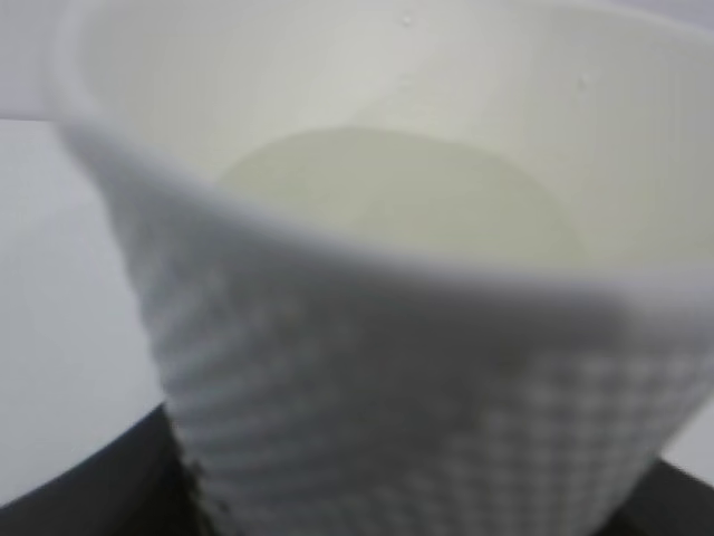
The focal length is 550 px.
Looking at this photo, what's the depth of the point at x=45, y=514? A rough figure will do.

0.06 meters

So how far is the point at x=625, y=510 from the point at x=45, y=514? A rough figure will do.

0.07 meters

How far off is the point at x=28, y=518 from the point at x=649, y=471? A rough figure will do.

0.08 meters

